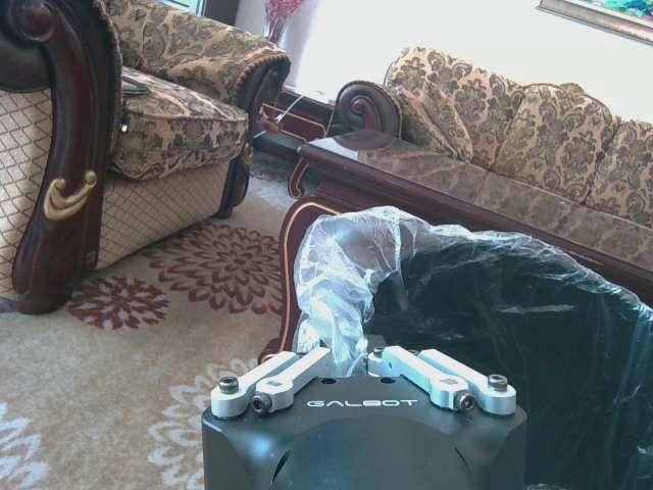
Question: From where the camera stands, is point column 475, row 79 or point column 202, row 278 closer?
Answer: point column 202, row 278

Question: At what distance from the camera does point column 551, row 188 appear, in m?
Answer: 2.11

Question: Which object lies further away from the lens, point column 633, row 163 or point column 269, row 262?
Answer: point column 633, row 163

